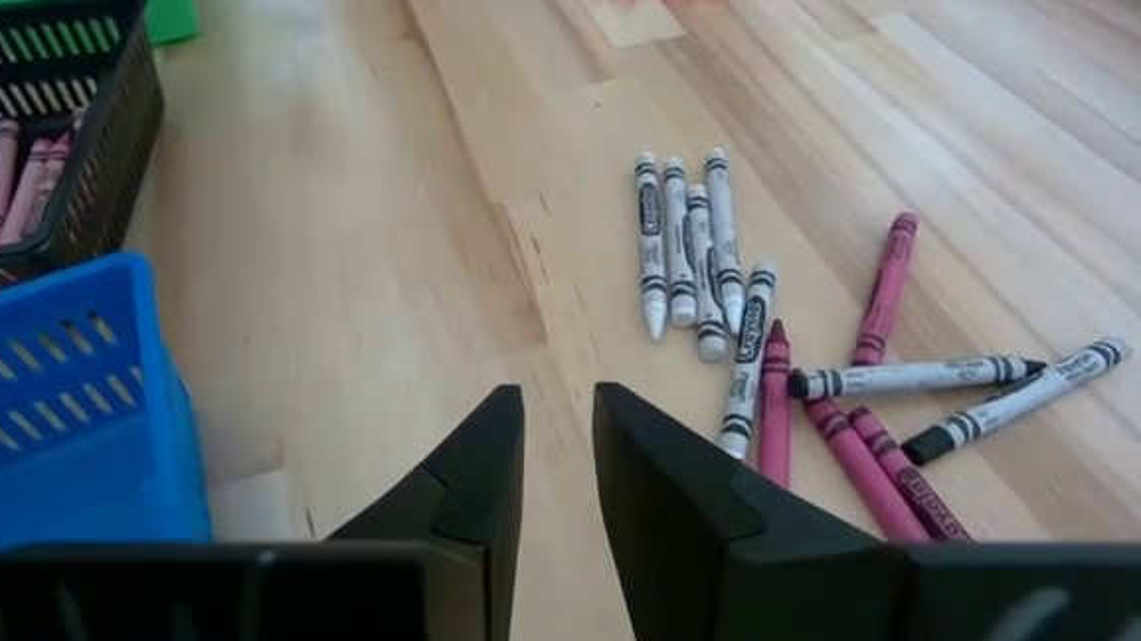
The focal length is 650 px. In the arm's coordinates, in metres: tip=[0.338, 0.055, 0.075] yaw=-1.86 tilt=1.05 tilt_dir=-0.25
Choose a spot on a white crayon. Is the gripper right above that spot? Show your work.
White crayon: at (712, 345)
Going straight down, the gripper lands at: (559, 566)
Offset right in the picture: about 0.055 m
Offset up in the picture: about 0.068 m
Picture right, in the arm's axes = (cos(yaw), sin(yaw)) = (cos(-1.86), sin(-1.86)) = (-0.285, -0.958)
Picture up, in the arm's axes = (-sin(yaw), cos(yaw)) = (0.958, -0.285)
Move = offset right * picture right + offset up * picture up = 0.055 * (-0.285, -0.958) + 0.068 * (0.958, -0.285) = (0.049, -0.072) m
New position = tip + move = (0.338, 0.055) + (0.049, -0.072) = (0.387, -0.017) m
Distance to move = sqrt(0.049^2 + (-0.072)^2) = 0.087 m
Lined up (within 0.02 m)? 0.087 >= 0.02, so no
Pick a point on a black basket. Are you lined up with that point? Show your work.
Black basket: at (18, 62)
Going straight down, the gripper lands at: (559, 566)
Offset right in the picture: about -0.233 m
Offset up in the picture: about 0.207 m
Picture right, in the arm's axes = (cos(yaw), sin(yaw)) = (cos(-1.86), sin(-1.86)) = (-0.285, -0.958)
Picture up, in the arm's axes = (-sin(yaw), cos(yaw)) = (0.958, -0.285)
Move = offset right * picture right + offset up * picture up = -0.233 * (-0.285, -0.958) + 0.207 * (0.958, -0.285) = (0.265, 0.164) m
New position = tip + move = (0.338, 0.055) + (0.265, 0.164) = (0.603, 0.219) m
Distance to move = sqrt(0.265^2 + 0.164^2) = 0.312 m
Lined up (within 0.02 m)? 0.312 >= 0.02, so no
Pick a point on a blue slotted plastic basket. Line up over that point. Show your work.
Blue slotted plastic basket: at (30, 398)
Going straight down, the gripper lands at: (559, 566)
Offset right in the picture: about -0.154 m
Offset up in the picture: about 0.041 m
Picture right, in the arm's axes = (cos(yaw), sin(yaw)) = (cos(-1.86), sin(-1.86)) = (-0.285, -0.958)
Picture up, in the arm's axes = (-sin(yaw), cos(yaw)) = (0.958, -0.285)
Move = offset right * picture right + offset up * picture up = -0.154 * (-0.285, -0.958) + 0.041 * (0.958, -0.285) = (0.083, 0.136) m
New position = tip + move = (0.338, 0.055) + (0.083, 0.136) = (0.421, 0.191) m
Distance to move = sqrt(0.083^2 + 0.136^2) = 0.159 m
Lined up before the move (within 0.02 m)? 0.159 >= 0.02, so no
